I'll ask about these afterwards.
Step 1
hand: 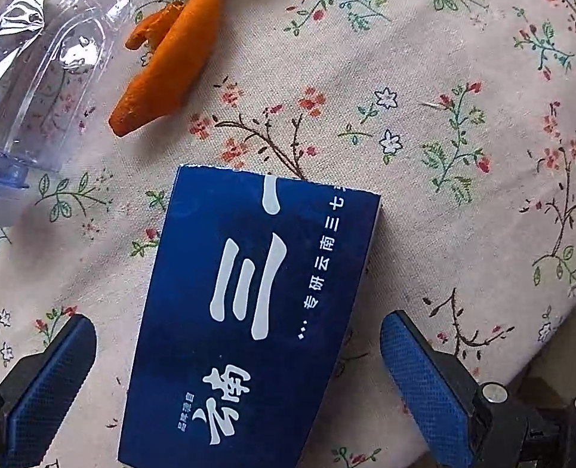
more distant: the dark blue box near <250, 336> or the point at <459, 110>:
The point at <459, 110>
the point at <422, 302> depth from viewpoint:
13.1cm
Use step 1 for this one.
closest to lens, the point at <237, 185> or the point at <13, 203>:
The point at <237, 185>
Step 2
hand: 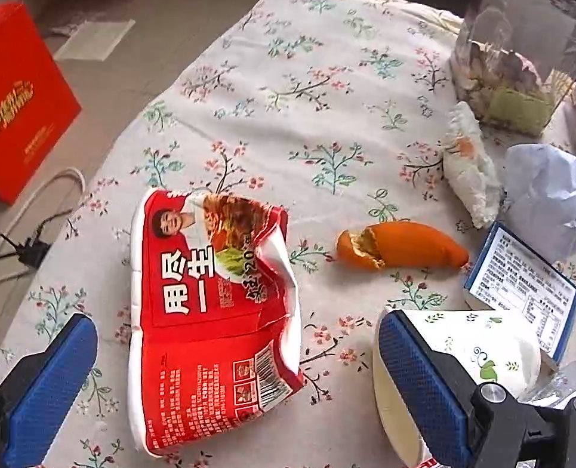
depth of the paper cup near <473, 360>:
15.0cm
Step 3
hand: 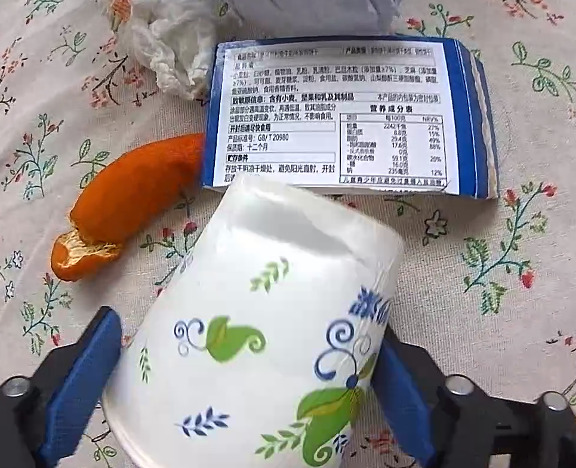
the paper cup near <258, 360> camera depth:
7.6cm
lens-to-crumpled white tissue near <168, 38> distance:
11.8cm
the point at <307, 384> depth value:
7.5cm
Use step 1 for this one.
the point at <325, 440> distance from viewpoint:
13.1cm
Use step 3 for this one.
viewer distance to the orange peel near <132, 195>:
12.3cm
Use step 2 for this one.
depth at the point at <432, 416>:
7.7cm
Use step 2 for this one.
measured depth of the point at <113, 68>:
68.7cm
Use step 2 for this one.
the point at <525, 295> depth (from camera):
19.7cm
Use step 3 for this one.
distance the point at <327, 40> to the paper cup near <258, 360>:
10.4cm
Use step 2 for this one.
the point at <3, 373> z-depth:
18.3cm
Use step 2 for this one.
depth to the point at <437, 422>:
7.4cm
